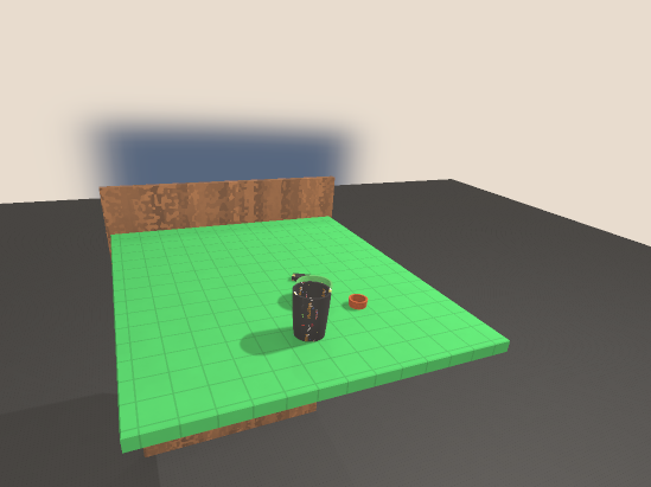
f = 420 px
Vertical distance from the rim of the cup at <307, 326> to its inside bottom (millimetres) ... 90 millimeters
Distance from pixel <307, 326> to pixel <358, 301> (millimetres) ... 210 millimeters
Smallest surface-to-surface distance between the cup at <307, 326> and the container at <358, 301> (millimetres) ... 110 millimeters
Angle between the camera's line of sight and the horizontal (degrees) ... 21 degrees
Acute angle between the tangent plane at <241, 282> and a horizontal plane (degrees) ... 0 degrees
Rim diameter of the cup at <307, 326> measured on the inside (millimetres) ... 66 millimeters
